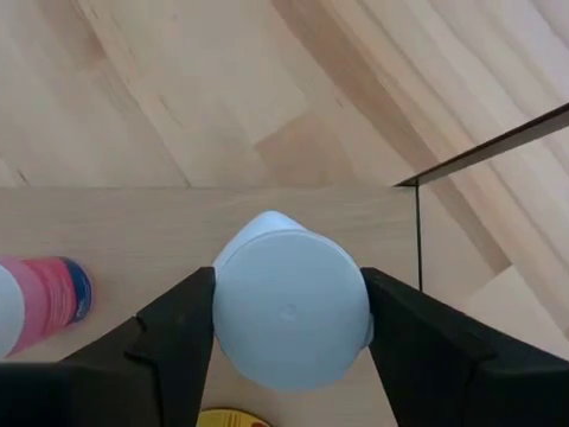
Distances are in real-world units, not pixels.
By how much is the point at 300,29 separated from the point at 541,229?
20.0 cm

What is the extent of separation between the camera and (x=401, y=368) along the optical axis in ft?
0.27

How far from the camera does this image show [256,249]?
100mm

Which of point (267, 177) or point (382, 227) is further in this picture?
point (267, 177)

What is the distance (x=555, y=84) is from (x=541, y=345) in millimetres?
167

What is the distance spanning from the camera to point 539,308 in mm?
246

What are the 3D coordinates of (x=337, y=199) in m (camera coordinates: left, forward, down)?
(-0.026, 0.198, -0.007)

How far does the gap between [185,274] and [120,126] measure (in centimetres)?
11.6

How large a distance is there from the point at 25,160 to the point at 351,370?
0.23m

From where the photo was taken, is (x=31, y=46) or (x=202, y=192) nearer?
(x=202, y=192)

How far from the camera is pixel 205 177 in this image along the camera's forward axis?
0.24 meters

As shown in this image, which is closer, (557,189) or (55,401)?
(55,401)

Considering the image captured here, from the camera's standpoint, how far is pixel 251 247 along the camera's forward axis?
10.0cm

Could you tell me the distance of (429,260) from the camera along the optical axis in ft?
0.81

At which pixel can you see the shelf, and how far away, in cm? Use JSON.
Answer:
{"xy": [116, 225], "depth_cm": 18.9}

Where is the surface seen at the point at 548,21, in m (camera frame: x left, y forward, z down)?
(-0.175, 0.270, -0.128)

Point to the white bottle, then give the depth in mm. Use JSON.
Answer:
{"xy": [292, 311], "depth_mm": 97}

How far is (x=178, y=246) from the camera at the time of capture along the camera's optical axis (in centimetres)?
19.0

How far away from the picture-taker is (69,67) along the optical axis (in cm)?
24.3
